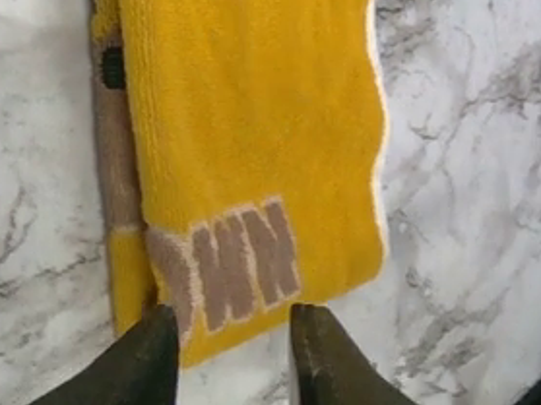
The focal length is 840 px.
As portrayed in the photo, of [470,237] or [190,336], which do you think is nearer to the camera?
[190,336]

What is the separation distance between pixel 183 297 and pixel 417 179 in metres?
0.182

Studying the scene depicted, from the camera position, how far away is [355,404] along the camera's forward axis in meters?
0.096

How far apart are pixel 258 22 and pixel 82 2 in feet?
0.211

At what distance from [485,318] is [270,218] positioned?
0.742 feet

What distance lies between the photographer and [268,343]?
1.073 feet

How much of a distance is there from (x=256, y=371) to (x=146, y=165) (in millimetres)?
115

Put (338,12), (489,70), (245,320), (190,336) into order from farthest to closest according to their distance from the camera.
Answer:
(489,70) → (338,12) → (245,320) → (190,336)

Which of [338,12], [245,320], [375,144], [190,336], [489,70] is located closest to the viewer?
[190,336]

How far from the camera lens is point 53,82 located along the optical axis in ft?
0.779

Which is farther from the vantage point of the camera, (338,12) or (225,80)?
(338,12)

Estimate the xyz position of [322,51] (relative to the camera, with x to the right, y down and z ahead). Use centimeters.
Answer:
(1.9, -5.6, 31.2)

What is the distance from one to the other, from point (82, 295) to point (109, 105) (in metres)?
0.058

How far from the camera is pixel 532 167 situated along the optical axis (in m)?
0.502

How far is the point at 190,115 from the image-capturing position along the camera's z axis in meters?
0.257

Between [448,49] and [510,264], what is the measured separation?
0.501ft

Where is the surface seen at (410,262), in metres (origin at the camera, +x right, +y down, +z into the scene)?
(0.067, 0.029, 0.404)

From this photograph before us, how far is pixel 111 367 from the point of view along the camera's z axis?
0.364ft

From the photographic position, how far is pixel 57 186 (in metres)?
0.242

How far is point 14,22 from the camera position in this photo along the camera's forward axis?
226 millimetres

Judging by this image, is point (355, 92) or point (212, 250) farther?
point (355, 92)

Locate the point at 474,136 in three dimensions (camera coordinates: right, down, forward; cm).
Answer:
(10.6, -3.4, 43.7)

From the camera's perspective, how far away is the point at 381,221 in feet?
1.242
